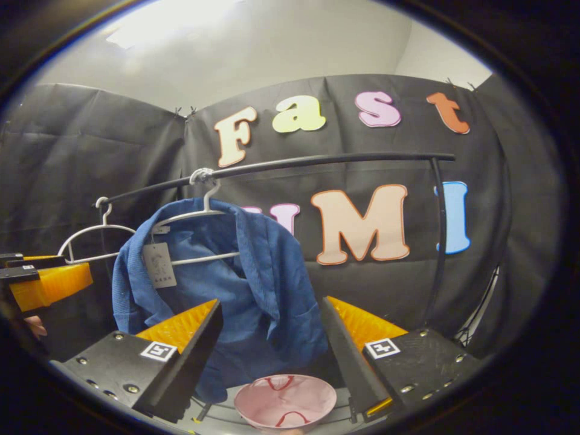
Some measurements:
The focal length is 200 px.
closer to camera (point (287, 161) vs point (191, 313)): Point (191, 313).
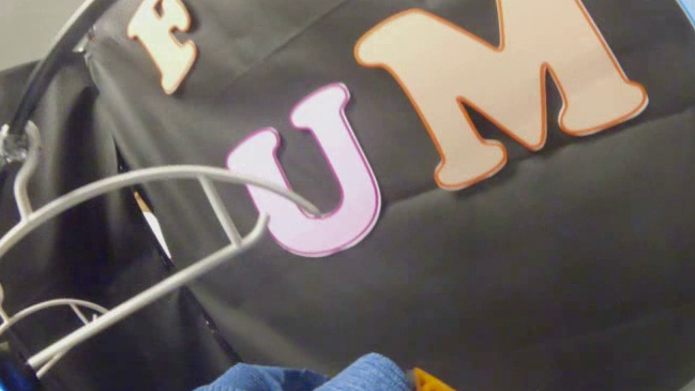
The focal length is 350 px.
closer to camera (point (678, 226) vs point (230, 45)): Point (678, 226).
